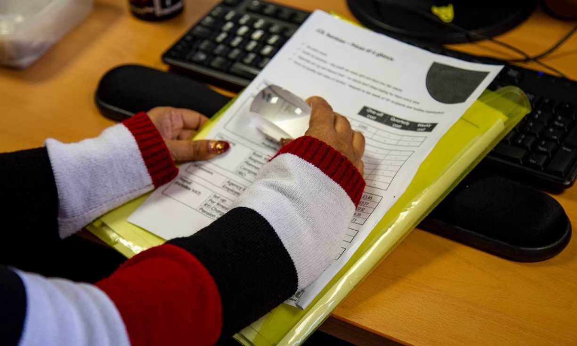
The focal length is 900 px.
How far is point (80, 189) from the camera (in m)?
0.803
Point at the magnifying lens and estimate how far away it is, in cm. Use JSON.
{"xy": [280, 113], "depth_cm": 86.6}
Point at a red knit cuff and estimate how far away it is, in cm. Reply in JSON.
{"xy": [328, 164], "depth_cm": 78.6}
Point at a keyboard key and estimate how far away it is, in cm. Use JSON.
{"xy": [510, 153], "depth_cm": 82.8}
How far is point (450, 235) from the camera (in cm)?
79.4
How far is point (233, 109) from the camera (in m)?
0.891
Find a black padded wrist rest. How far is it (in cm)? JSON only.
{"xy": [455, 217], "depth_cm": 79.0}
